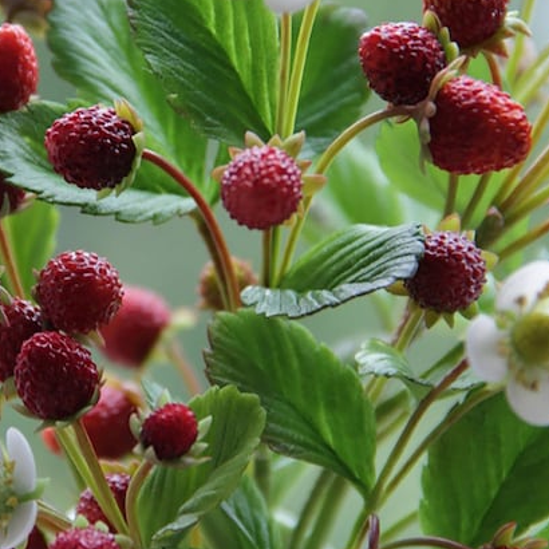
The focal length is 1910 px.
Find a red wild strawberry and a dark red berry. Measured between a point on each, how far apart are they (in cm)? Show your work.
Red wild strawberry: at (477, 129), depth ≈ 20.7 cm
Dark red berry: at (91, 147), depth ≈ 20.6 cm
Gap in the image plane ≈ 4.2 cm
Depth gap = 20.7 - 20.6 = 0.1 cm
Distance = √(gap in the image plane² + depth gap²) = √(4.2² + 0.1²) = 4.2 cm
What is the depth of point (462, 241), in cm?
20.8
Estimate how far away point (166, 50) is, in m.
0.230
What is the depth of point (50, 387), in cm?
20.4
